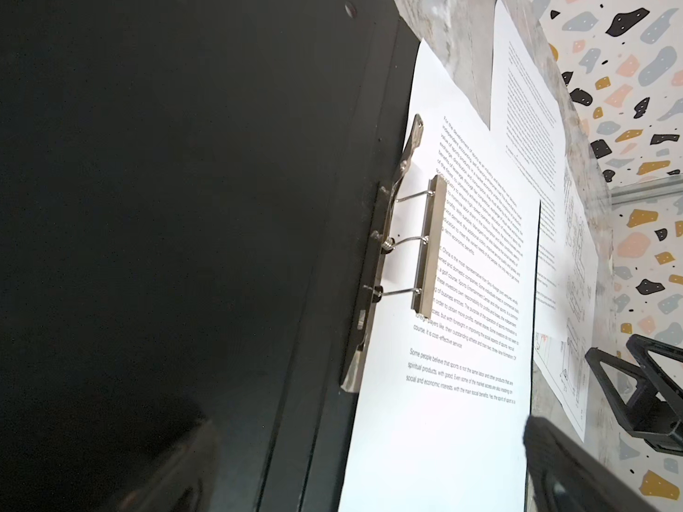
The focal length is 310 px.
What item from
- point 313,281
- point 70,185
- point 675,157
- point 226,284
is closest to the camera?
point 70,185

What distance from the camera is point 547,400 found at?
295mm

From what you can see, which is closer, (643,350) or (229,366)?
(229,366)

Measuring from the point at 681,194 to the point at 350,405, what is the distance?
0.876 metres

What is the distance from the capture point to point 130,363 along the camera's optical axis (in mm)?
89

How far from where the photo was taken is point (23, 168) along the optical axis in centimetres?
8.0

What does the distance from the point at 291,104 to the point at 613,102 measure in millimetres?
635

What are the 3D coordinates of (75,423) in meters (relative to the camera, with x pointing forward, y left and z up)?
(0.081, 0.064, -0.038)

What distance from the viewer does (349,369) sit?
13.5 cm

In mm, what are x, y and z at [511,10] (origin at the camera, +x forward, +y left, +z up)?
(327, -186, 250)

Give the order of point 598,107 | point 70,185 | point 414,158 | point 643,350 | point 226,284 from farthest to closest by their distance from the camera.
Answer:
point 598,107, point 643,350, point 414,158, point 226,284, point 70,185

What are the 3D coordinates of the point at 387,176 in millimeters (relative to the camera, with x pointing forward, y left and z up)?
(164, -25, 39)

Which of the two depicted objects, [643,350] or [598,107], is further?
[598,107]

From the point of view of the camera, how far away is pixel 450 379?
0.608ft

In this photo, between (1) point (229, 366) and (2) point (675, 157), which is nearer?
(1) point (229, 366)

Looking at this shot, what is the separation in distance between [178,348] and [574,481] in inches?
4.22

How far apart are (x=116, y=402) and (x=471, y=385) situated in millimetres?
191

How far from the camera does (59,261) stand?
82 millimetres

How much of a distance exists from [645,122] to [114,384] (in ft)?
2.554

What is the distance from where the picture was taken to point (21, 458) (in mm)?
75

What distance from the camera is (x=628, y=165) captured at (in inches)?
23.71

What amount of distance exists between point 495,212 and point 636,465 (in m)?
0.655

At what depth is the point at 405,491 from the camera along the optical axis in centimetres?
15.1
